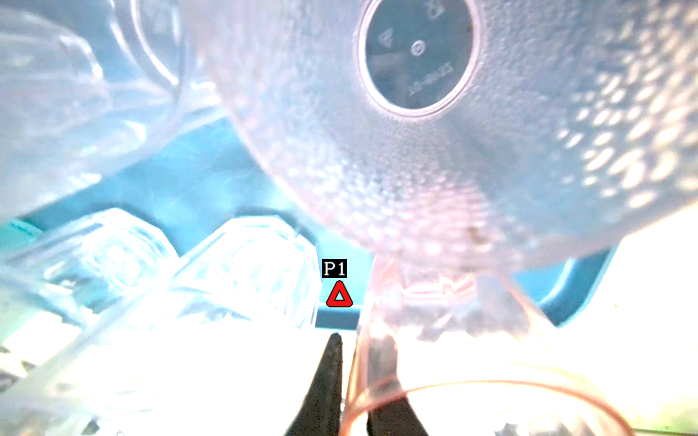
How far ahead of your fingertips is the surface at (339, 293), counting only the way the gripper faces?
About 2 inches.

